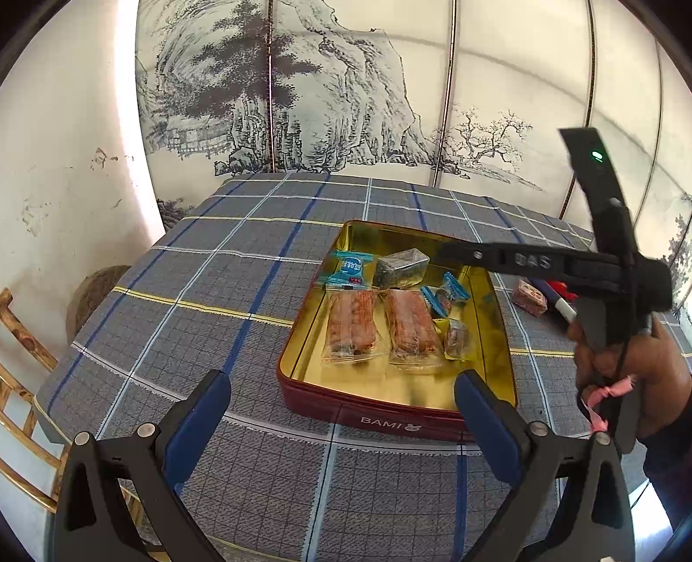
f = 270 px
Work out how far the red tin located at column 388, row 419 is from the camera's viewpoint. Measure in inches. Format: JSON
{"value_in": 6.4}
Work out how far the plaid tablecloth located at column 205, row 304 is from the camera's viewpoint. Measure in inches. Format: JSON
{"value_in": 10.9}
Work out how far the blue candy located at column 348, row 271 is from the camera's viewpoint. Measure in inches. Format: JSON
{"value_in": 11.8}
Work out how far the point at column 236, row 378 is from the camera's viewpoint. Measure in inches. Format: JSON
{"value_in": 8.3}
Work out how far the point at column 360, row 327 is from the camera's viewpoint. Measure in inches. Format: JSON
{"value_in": 9.2}
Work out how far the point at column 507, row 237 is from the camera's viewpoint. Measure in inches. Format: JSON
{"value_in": 18.0}
